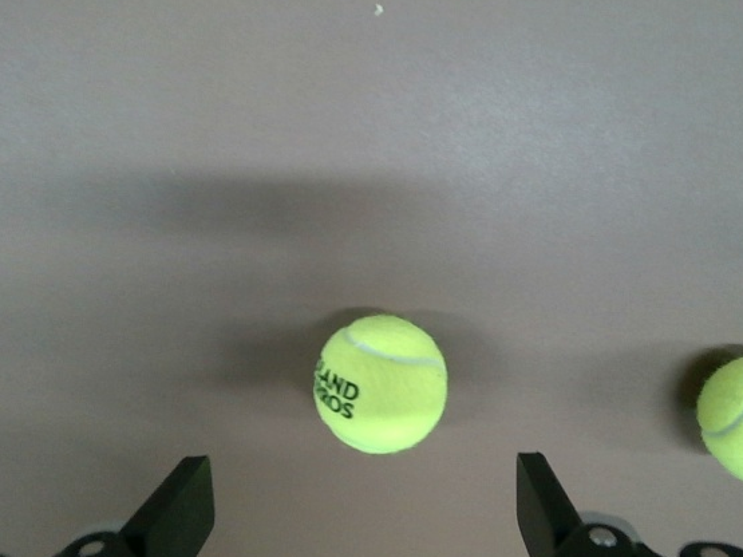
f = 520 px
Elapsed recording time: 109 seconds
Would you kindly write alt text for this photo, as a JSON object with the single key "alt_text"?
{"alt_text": "Two yellow-green tennis balls on a plain greyish surface, with the black fingers of a gripper at the bottom edge."}
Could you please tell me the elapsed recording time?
109 seconds
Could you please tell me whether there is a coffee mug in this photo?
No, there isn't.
What gripper opening do I need for the yellow-green tennis ball at <380, 383>, in meters? A rough figure will do.
0.06
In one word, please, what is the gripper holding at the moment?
Nothing
